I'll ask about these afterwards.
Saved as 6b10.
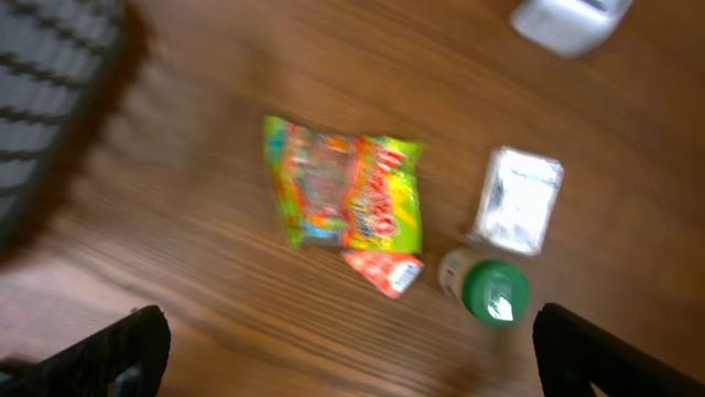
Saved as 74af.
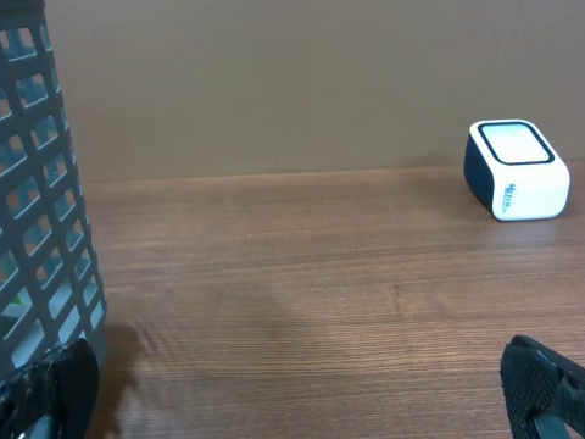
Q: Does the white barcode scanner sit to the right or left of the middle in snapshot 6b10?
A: right
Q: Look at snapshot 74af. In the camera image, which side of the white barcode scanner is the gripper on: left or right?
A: left
